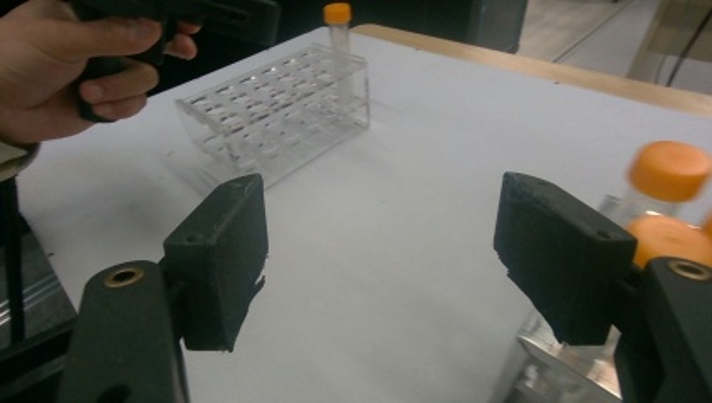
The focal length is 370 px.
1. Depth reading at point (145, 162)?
37.0cm
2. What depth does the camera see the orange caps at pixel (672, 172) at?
11.6cm
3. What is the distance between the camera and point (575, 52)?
213.8cm
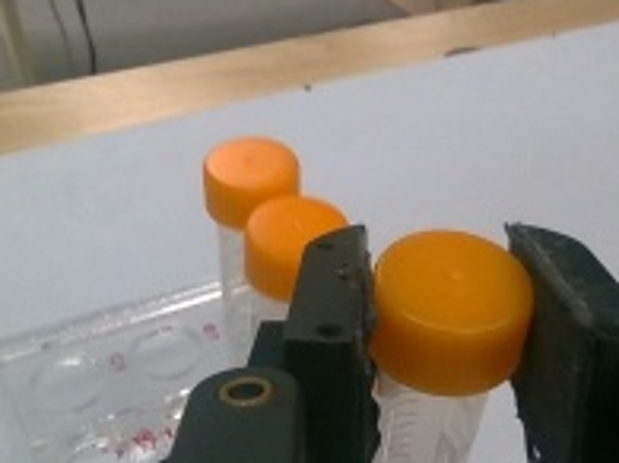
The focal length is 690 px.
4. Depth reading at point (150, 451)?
15.6cm
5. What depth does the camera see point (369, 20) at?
217.7cm
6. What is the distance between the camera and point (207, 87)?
46.0cm
